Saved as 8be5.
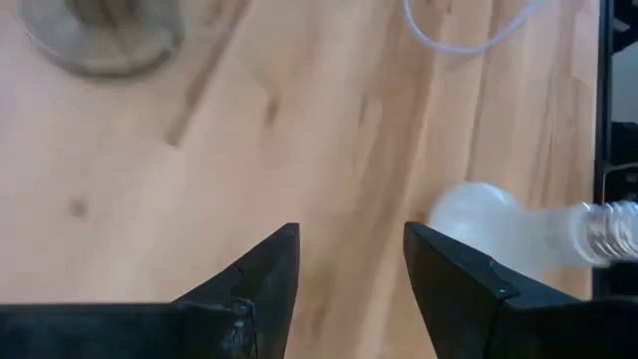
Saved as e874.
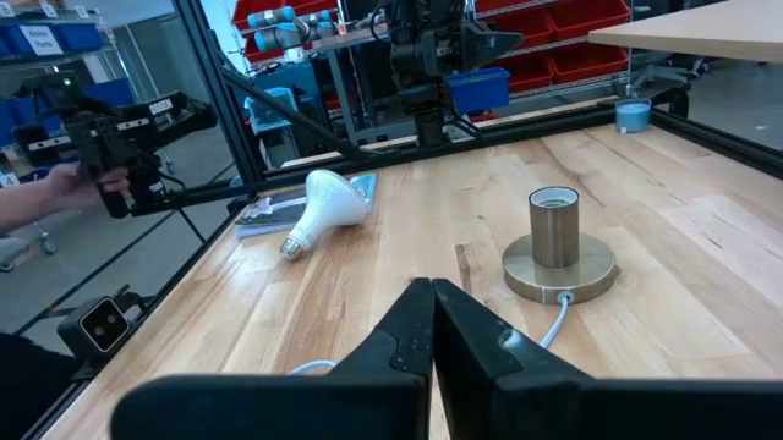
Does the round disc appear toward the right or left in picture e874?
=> right
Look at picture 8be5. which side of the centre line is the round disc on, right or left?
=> left
